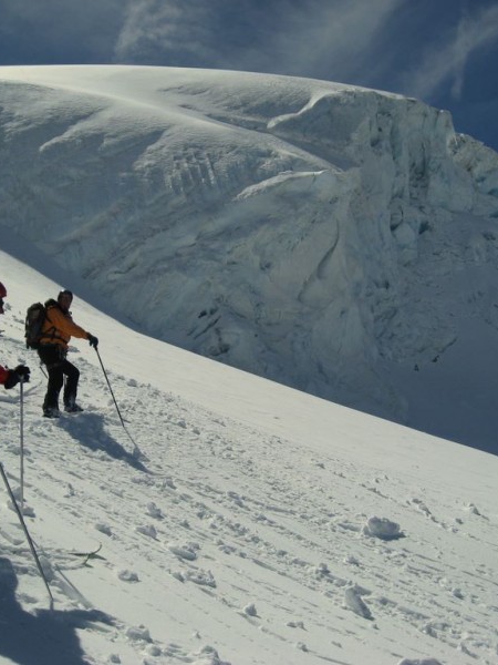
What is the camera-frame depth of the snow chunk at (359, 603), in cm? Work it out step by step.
Opposite edges: (349, 585), (367, 619)
Actual span parallel to the image plane ≈ 28.3 cm
Span in pixels = √((367 - 349)² + (619 - 585)²) = 38 px
Focal length ≈ 700 px
Depth = focal length × actual span / span in pixels = 700 × 28.3 / 38 = 521.3 cm
